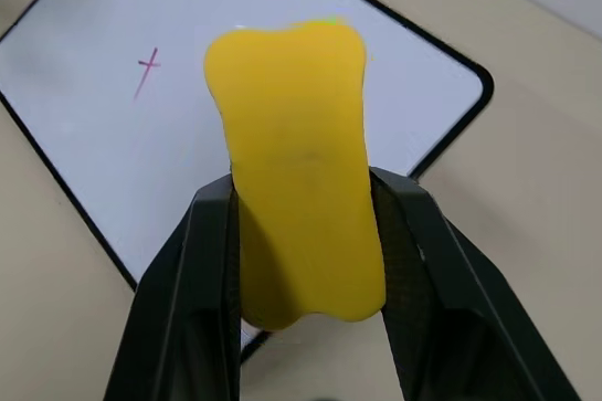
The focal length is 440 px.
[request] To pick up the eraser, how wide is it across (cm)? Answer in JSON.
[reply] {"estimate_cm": 2.7}
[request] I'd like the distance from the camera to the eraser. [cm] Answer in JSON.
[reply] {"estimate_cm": 8.7}
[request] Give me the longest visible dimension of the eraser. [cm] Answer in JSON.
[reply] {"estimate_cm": 5.9}
